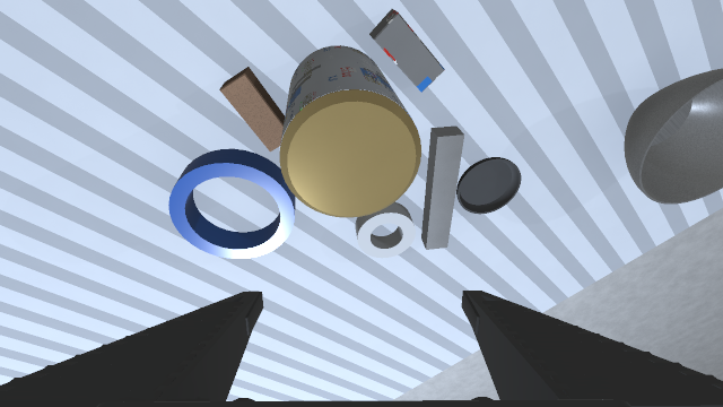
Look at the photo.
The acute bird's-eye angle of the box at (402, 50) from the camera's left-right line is 45 degrees.
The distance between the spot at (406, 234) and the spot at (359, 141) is 18 centimetres.
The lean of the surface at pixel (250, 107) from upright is 90 degrees.
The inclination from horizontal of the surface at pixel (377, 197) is 0 degrees.
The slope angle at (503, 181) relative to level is 0 degrees.
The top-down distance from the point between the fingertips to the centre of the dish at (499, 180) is 17 centimetres.
